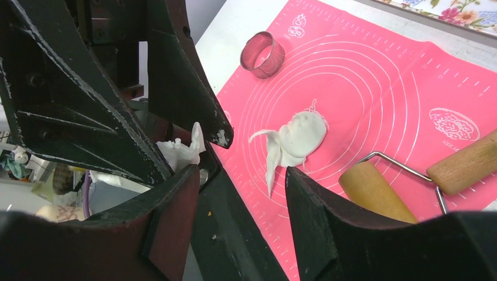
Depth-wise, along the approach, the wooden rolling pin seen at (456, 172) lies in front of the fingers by 3.2 cm.
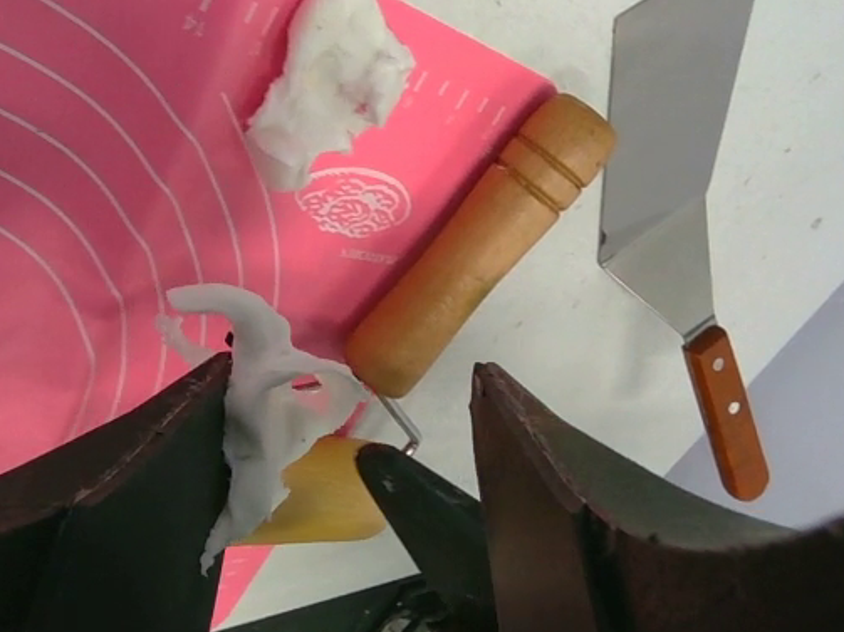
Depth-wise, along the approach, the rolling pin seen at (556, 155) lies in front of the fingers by 9.3 cm.
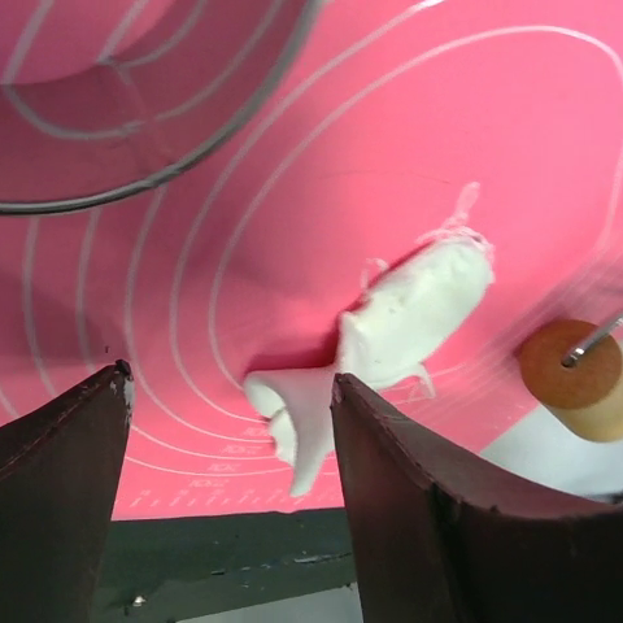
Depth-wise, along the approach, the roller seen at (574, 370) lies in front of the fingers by 5.2 cm.
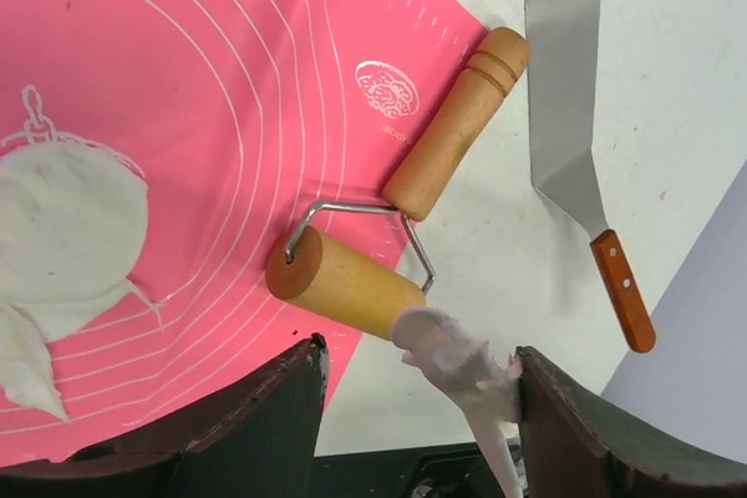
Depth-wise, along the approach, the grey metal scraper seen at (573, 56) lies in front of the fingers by 27.7 cm.
